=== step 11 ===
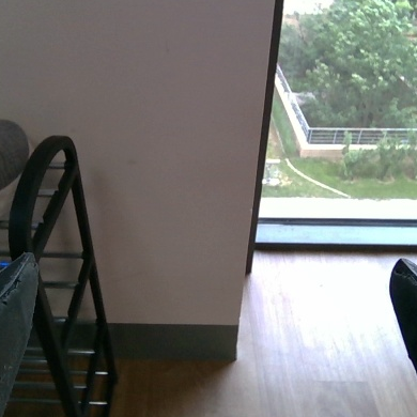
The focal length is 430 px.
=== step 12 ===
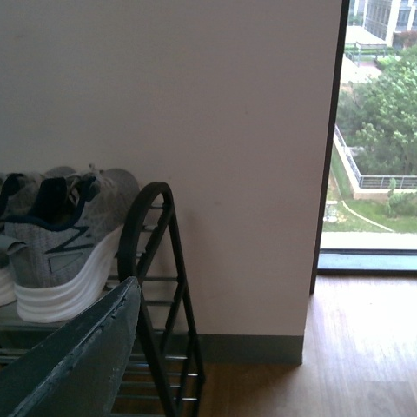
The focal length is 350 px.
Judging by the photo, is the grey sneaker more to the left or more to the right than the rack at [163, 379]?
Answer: left
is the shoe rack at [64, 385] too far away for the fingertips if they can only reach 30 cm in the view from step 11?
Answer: Yep
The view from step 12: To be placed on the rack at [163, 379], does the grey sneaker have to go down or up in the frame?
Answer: down
